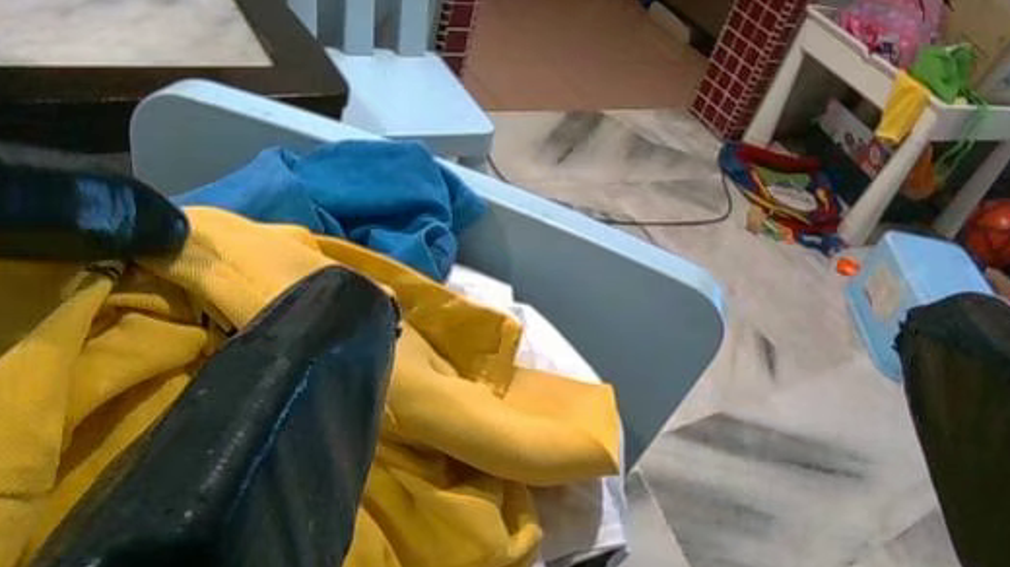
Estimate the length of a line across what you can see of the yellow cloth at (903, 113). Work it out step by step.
Physical size ≈ 14.5 cm
Opposite edges: (892, 145), (916, 79)
Apparent size = √((916 − 892)² + (145 − 79)²) = 70 px
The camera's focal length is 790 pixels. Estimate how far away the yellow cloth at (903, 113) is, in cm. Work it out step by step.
Depth = focal length × physical size / apparent size = 790 × 14.5 / 70 = 163.6 cm
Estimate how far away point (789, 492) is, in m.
1.230
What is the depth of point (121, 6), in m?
0.889
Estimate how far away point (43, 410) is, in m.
0.189
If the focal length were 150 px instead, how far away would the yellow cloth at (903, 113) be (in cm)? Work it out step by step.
Depth = focal length × physical size / apparent size = 150 × 14.5 / 70 = 31.1 cm
